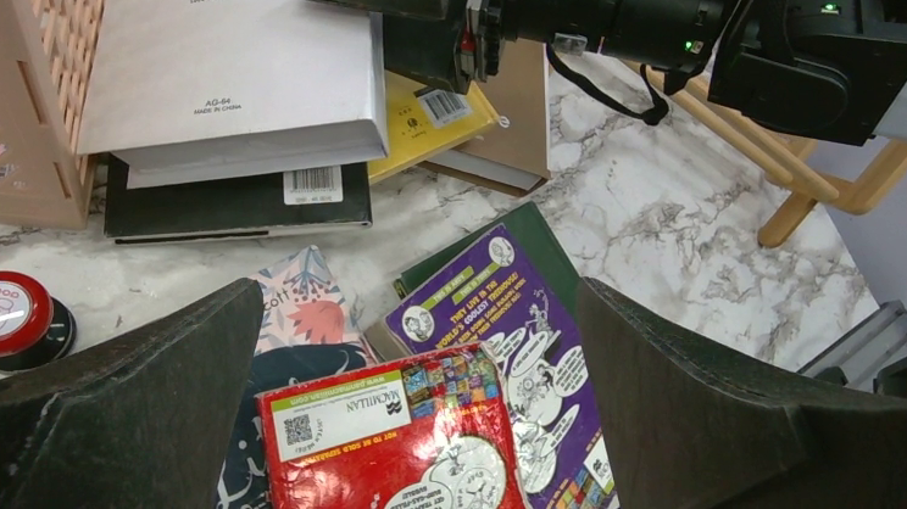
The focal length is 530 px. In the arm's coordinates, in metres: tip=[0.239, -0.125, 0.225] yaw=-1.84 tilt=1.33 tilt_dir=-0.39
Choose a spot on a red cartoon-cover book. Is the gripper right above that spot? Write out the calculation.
Red cartoon-cover book: pixel (389, 435)
Where the gripper would land: (292, 371)
Error right in the picture ≈ 0.048 m
Error up in the picture ≈ -0.032 m
Picture right, in the arm's axes = (cos(yaw), sin(yaw)) = (cos(-1.84), sin(-1.84)) = (-0.266, -0.964)
Picture up, in the arm's axes = (-sin(yaw), cos(yaw)) = (0.964, -0.266)
Move = error right × picture right + error up × picture up = 0.048 × (-0.266, -0.964) + (-0.032) × (0.964, -0.266) = (-0.044, -0.038) m
Target = tip + move = (0.239, -0.125) + (-0.044, -0.038) = (0.195, -0.163) m
Length of the move = √((-0.044)² + (-0.038)²) = 0.058 m
Lined up (within 0.02 m)? 0.058 ≥ 0.02, so no
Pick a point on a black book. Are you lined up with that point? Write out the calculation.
Black book: pixel (302, 201)
Where the gripper would land: (292, 371)
Error right in the picture ≈ -0.005 m
Error up in the picture ≈ 0.100 m
Picture right, in the arm's axes = (cos(yaw), sin(yaw)) = (cos(-1.84), sin(-1.84)) = (-0.266, -0.964)
Picture up, in the arm's axes = (-sin(yaw), cos(yaw)) = (0.964, -0.266)
Move = error right × picture right + error up × picture up = -0.005 × (-0.266, -0.964) + 0.100 × (0.964, -0.266) = (0.098, -0.022) m
Target = tip + move = (0.239, -0.125) + (0.098, -0.022) = (0.337, -0.147) m
Length of the move = √(0.098² + (-0.022)²) = 0.100 m
Lined up (within 0.02 m)? 0.100 ≥ 0.02, so no
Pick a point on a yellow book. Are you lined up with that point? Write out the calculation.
Yellow book: pixel (435, 118)
Where the gripper would land: (292, 371)
Error right in the picture ≈ 0.078 m
Error up in the picture ≈ 0.179 m
Picture right, in the arm's axes = (cos(yaw), sin(yaw)) = (cos(-1.84), sin(-1.84)) = (-0.266, -0.964)
Picture up, in the arm's axes = (-sin(yaw), cos(yaw)) = (0.964, -0.266)
Move = error right × picture right + error up × picture up = 0.078 × (-0.266, -0.964) + 0.179 × (0.964, -0.266) = (0.152, -0.123) m
Target = tip + move = (0.239, -0.125) + (0.152, -0.123) = (0.391, -0.248) m
Length of the move = √(0.152² + (-0.123)²) = 0.196 m
Lined up (within 0.02 m)? 0.196 ≥ 0.02, so no
